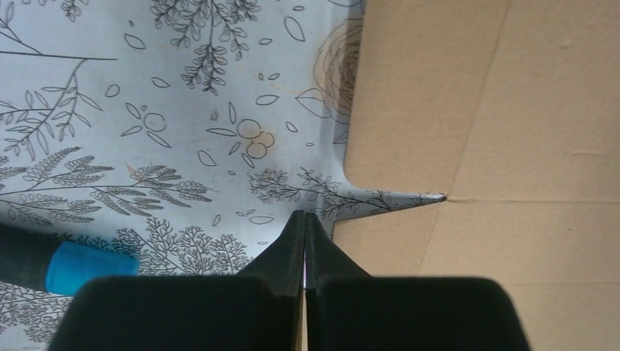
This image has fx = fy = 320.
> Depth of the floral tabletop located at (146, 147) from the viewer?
5.0 inches
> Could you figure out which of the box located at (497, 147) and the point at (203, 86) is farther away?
The box located at (497, 147)
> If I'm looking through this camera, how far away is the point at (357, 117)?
5.1 inches
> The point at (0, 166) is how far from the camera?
4.9 inches
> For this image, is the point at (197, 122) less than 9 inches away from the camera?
Yes
